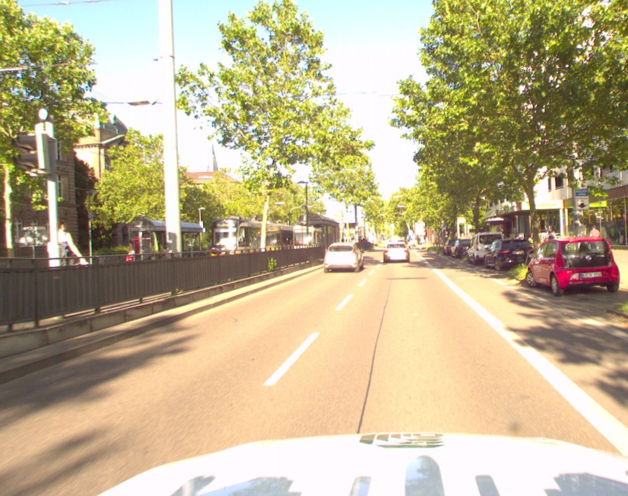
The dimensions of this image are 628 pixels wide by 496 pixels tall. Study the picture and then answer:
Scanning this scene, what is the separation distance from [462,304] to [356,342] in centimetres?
450

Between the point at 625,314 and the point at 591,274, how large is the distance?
3490 millimetres

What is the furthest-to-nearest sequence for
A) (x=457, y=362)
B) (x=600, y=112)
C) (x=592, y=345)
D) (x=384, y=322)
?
(x=600, y=112) > (x=384, y=322) > (x=592, y=345) > (x=457, y=362)

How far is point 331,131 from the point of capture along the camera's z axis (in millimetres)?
23654

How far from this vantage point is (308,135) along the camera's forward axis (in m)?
21.1

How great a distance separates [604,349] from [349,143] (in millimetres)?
16994

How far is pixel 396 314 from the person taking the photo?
33.3 feet

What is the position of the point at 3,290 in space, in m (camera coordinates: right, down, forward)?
(-3.86, 0.53, 7.29)

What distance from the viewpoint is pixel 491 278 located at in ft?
58.2

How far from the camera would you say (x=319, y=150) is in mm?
21093

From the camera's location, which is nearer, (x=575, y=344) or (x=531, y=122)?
(x=575, y=344)

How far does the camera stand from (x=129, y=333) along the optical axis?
29.2ft

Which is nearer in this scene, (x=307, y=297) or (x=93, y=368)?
(x=93, y=368)

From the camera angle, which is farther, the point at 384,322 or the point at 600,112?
the point at 600,112

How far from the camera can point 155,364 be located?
6.78 m

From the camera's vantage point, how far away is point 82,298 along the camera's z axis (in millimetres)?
8920

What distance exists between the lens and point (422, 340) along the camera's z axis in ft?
24.7

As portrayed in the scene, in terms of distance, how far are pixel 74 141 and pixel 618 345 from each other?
80.9 feet

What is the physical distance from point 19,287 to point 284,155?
15.6m

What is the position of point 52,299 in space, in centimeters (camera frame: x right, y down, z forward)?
(-372, 74, 825)

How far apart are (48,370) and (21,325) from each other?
140 cm

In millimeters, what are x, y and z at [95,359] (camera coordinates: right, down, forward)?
(-2754, 1428, 7262)

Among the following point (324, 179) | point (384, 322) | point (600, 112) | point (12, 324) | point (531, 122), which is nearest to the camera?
point (12, 324)
